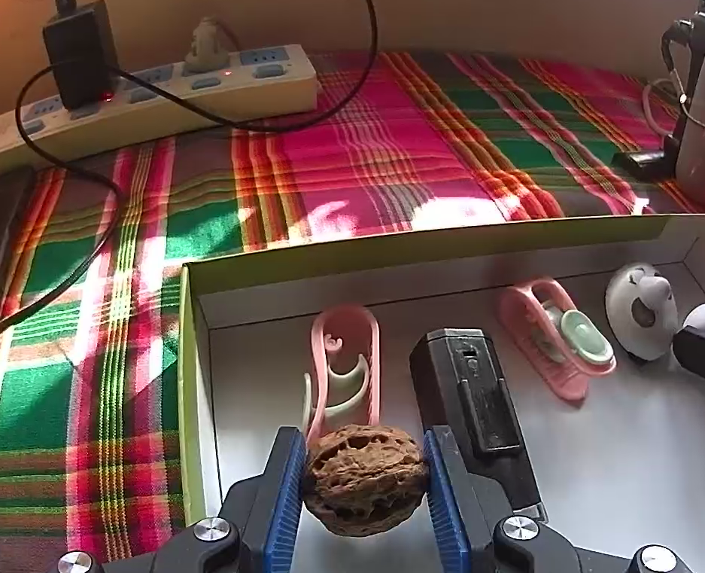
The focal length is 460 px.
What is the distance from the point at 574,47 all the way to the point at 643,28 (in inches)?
3.97

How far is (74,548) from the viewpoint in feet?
0.359

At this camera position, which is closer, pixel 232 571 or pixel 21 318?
pixel 232 571

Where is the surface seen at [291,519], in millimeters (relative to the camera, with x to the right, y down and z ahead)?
(-13, 49, 90)

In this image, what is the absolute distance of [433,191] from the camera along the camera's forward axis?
0.229 metres

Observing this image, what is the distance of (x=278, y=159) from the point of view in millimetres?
246

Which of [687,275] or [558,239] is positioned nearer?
[558,239]

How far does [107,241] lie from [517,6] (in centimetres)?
40.6

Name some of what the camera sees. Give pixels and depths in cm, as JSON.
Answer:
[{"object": "shallow green-edged box", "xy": [408, 245], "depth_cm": 15.6}, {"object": "power strip", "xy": [151, 105], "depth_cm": 25.3}, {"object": "brown walnut", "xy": [366, 478], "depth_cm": 9.9}]

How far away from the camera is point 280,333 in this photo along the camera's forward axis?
16.4 centimetres

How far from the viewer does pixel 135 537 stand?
0.376ft

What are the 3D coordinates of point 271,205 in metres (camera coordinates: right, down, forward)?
(-0.038, -0.038, 0.213)

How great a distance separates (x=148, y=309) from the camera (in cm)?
17.3

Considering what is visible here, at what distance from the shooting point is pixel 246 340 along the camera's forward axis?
0.162 m

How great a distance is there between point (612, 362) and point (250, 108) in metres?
0.246

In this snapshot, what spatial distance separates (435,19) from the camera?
14.65 inches

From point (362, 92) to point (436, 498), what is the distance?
0.288m

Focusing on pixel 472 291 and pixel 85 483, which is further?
pixel 472 291
